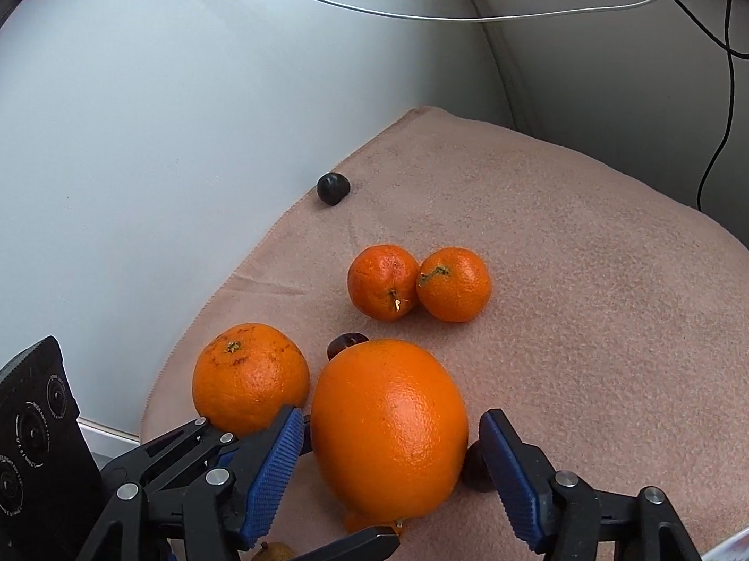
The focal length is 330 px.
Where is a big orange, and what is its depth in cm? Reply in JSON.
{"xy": [387, 421], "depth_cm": 10.5}
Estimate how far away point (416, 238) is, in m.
0.203
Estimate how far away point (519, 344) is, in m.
0.147
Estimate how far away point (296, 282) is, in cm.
23.8
